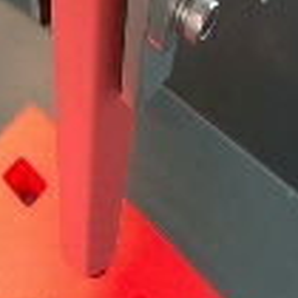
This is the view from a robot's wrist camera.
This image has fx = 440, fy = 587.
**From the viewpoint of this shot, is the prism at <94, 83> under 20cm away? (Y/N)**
Y

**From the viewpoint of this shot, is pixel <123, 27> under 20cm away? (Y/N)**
Y

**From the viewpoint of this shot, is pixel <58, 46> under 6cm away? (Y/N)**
N

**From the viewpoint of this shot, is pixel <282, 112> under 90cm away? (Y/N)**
Y

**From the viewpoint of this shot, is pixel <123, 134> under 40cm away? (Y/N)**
Y

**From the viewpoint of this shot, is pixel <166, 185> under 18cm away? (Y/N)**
N

